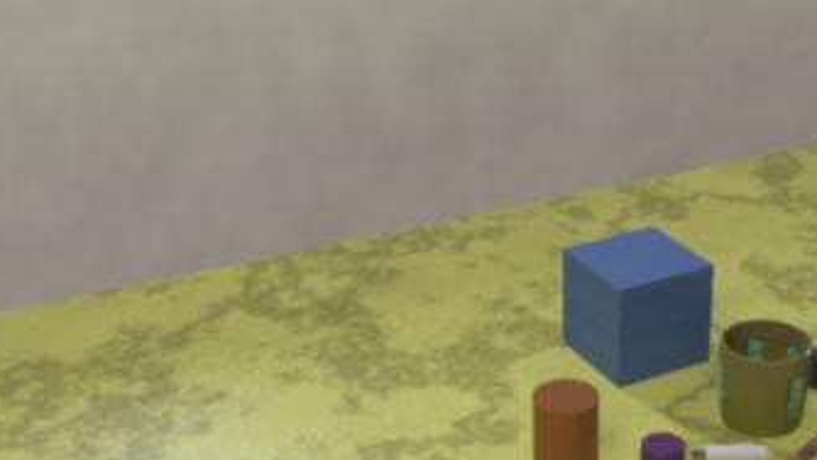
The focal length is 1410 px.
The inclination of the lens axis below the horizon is 24°.
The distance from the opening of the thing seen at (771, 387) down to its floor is 1.6 inches.
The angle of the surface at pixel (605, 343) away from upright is 0°.
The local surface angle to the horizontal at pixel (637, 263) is 0°.
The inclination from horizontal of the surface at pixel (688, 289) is 90°.
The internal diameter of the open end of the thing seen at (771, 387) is 1.7 inches.
